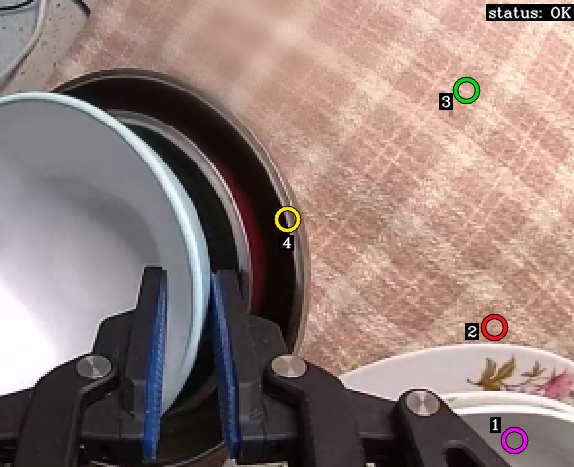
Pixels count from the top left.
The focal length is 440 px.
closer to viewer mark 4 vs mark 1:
mark 4
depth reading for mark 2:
17.0 cm
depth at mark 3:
17.1 cm
